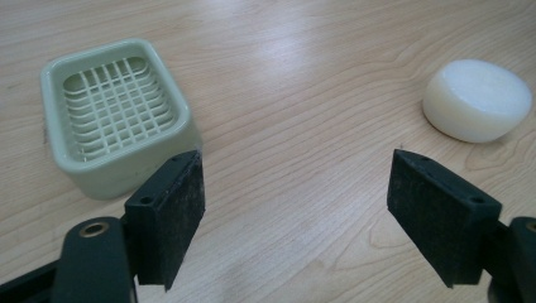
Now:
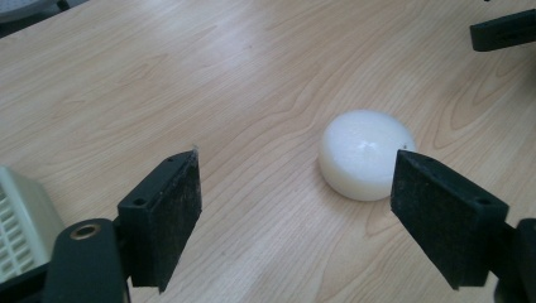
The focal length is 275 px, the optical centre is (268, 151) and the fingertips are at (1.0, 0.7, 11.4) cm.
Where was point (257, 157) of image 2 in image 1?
[360, 90]
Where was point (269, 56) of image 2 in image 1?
[373, 18]
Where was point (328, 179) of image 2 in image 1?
[430, 118]
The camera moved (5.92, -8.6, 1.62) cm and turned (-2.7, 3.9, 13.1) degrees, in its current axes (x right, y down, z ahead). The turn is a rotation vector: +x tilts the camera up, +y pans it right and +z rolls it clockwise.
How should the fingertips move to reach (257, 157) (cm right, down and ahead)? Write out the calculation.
In image 1: (360, 90)
Lens distortion: small
With the camera's turn undone = (360, 90) rotated by (2.7, -3.9, -13.1) degrees = (323, 60)
Parallax in y = 60 − 157 = -97 px
Pixels from centre = 60 − 151 = -91 px
Depth = (focal length × move down − pixels from centre × move ahead) / parallax = (275 × (-8.6) − (-91) × 1.62) / (-97) = (-2365 − (-147.42)) / (-97) = -2217.58 / (-97) = 22.9 cm
Right of the camera = (x − centre x) × depth / focal length = (257 − 268) × 22.9 / 275 = -0.9 cm
Down from the camera = (y − centre y) × depth / focal length = (157 − 151) × 22.9 / 275 = 0.5 cm
From the fingertips = (right, down, depth) − fingertips = (-0.9, 0.5, 22.9) − (1.0, 0.7, 11.4) = (-1.9, -0.2, 11.5) cm
Between the fingers? no
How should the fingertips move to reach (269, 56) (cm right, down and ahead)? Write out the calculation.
In image 1: (373, 18)
Lens distortion: small
With the camera's turn undone = (373, 18) rotated by (2.7, -3.9, -13.1) degrees = (320, -14)
Parallax in y = -14 − 56 = -70 px
Pixels from centre = -14 − 151 = -165 px
Depth = (focal length × move down − pixels from centre × move ahead) / parallax = (275 × (-8.6) − (-165) × 1.62) / (-70) = (-2365 − (-267.3)) / (-70) = -2097.7 / (-70) = 30.0 cm
Right of the camera = (x − centre x) × depth / focal length = (269 − 268) × 30.0 / 275 = 0.1 cm
Down from the camera = (y − centre y) × depth / focal length = (56 − 151) × 30.0 / 275 = -10.4 cm
From the fingertips = (right, down, depth) − fingertips = (0.1, -10.4, 30.0) − (1.0, 0.7, 11.4) = (-0.9, -11.1, 18.6) cm
Between the fingers? no
